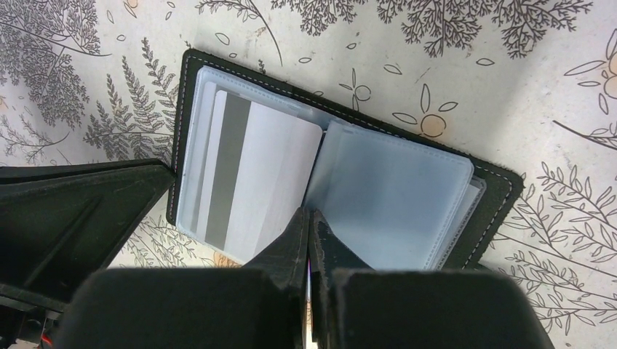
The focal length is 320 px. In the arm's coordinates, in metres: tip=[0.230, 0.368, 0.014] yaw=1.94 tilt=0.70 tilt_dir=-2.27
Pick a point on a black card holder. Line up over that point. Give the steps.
Black card holder: pixel (504, 182)
Spot straight below the gripper: (316, 210)
Error right in the picture: about 0.078 m
Error up in the picture: about 0.024 m
Picture right, in the arm's axes = (cos(yaw), sin(yaw)) = (cos(1.94), sin(1.94)) = (-0.361, 0.933)
Picture up, in the arm's axes = (-sin(yaw), cos(yaw)) = (-0.933, -0.361)
Move = error right * picture right + error up * picture up = 0.078 * (-0.361, 0.933) + 0.024 * (-0.933, -0.361) = (-0.051, 0.064) m
New position = tip + move = (0.230, 0.368) + (-0.051, 0.064) = (0.179, 0.432) m
Length of the move = sqrt((-0.051)^2 + 0.064^2) = 0.082 m
Lined up before moving (within 0.02 m)? 0.082 >= 0.02, so no
